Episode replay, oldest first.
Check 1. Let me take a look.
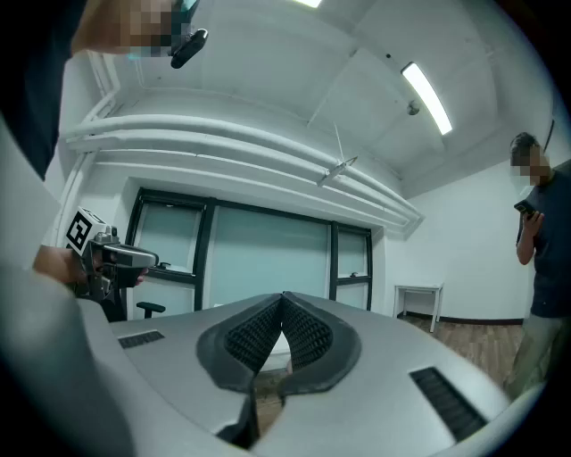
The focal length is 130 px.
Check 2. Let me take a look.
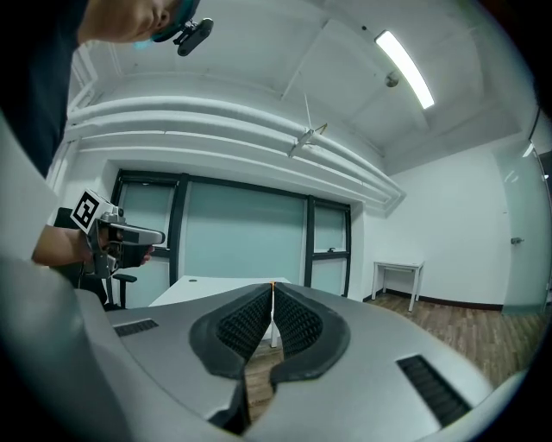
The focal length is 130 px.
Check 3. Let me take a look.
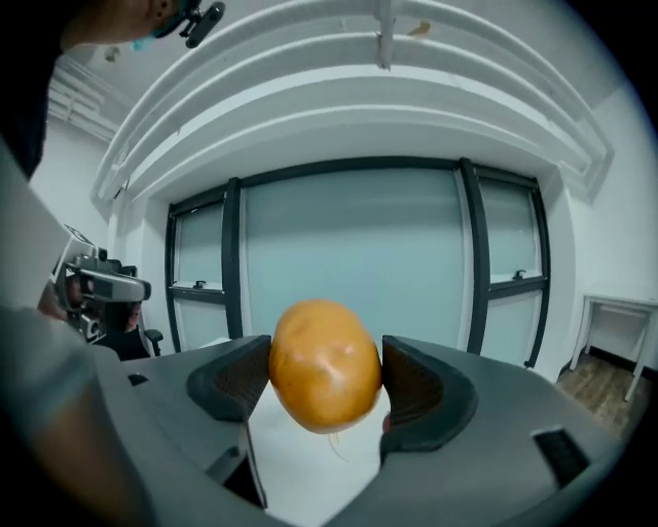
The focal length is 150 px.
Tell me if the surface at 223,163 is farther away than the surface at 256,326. No
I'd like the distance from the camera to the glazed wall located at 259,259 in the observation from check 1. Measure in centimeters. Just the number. 160
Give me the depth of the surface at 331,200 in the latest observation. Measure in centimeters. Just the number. 100
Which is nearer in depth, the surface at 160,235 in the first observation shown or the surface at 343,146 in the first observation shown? surface at 160,235 in the first observation shown
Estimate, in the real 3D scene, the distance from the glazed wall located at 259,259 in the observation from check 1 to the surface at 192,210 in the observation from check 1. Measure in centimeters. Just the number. 99
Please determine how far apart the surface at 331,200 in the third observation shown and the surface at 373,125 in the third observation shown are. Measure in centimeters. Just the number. 52
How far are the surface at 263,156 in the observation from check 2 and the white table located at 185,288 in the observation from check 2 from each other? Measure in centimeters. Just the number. 144
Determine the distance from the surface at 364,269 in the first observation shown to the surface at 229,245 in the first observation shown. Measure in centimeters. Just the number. 229
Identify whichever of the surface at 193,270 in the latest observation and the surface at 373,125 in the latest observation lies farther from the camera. surface at 193,270 in the latest observation
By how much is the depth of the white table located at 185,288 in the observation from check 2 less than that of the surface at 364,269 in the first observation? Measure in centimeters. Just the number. 149
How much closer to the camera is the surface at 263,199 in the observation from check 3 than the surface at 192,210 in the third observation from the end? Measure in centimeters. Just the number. 30
